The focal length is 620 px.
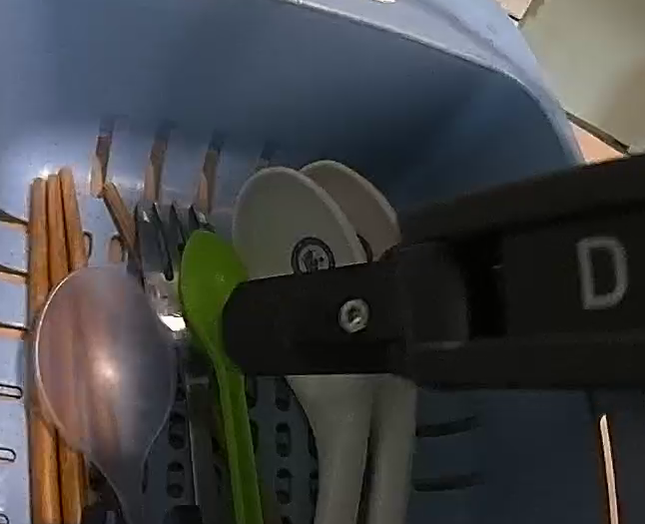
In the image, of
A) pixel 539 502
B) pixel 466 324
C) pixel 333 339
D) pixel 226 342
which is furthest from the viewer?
pixel 539 502

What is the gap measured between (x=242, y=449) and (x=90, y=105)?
0.111 meters

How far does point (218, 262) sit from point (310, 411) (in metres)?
0.049

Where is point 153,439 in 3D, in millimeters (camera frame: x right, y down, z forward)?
(-40, 43, 140)

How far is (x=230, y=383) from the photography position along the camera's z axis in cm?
15.9

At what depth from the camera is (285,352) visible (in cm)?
11.2

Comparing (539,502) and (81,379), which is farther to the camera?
(539,502)

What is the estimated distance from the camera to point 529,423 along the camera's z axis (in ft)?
0.550

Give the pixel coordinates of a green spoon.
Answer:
[212, 291]

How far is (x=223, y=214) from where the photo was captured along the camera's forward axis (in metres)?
0.197

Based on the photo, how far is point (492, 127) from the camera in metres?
0.195

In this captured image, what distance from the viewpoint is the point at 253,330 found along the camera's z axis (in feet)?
0.389

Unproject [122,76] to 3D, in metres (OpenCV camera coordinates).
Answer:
(-0.055, -0.056, 0.168)

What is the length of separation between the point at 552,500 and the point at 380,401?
5.8 cm

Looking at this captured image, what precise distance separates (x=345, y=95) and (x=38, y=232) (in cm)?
10.2

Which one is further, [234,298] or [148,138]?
[148,138]

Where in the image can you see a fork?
(172, 232)

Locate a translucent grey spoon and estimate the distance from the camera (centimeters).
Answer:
(102, 371), 13.7 centimeters

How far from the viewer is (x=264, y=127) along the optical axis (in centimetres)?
19.4

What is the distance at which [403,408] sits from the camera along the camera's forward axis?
0.570ft
